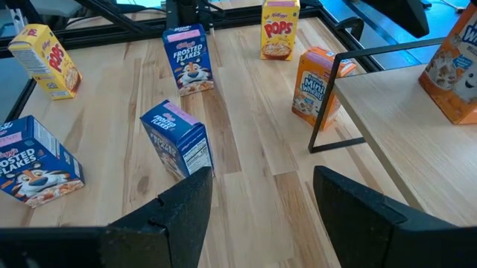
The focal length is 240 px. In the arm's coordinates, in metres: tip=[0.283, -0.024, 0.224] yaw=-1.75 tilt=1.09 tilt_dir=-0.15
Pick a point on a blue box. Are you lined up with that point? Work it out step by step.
Blue box: at (174, 129)
Where the gripper would land if lowered vertically: below the image
Offset right in the image ≈ -0.095 m
Offset up in the image ≈ 0.129 m
Image right, in the arm's axes = (cos(yaw), sin(yaw)) = (cos(-1.75), sin(-1.75)) = (-0.178, -0.984)
Image up, in the arm's axes = (-sin(yaw), cos(yaw)) = (0.984, -0.178)
Move = offset right × image right + offset up × image up = -0.095 × (-0.178, -0.984) + 0.129 × (0.984, -0.178) = (0.144, 0.071) m
Target = tip + move = (0.283, -0.024) + (0.144, 0.071) = (0.427, 0.047) m
Length of the move = √(0.144² + 0.071²) = 0.161 m
Lined up (within 0.02 m)? 0.161 ≥ 0.02, so no
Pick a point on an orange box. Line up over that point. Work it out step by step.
Orange box: at (317, 59)
Where the gripper would land if lowered vertically: below the image
Offset right in the image ≈ 0.093 m
Offset up in the image ≈ 0.263 m
Image right, in the arm's axes = (cos(yaw), sin(yaw)) = (cos(-1.75), sin(-1.75)) = (-0.178, -0.984)
Image up, in the arm's axes = (-sin(yaw), cos(yaw)) = (0.984, -0.178)
Move = offset right × image right + offset up × image up = 0.093 × (-0.178, -0.984) + 0.263 × (0.984, -0.178) = (0.242, -0.138) m
Target = tip + move = (0.283, -0.024) + (0.242, -0.138) = (0.525, -0.162) m
Length of the move = √(0.242² + (-0.138)²) = 0.279 m
Lined up already (within 0.02 m)? 0.279 ≥ 0.02, so no
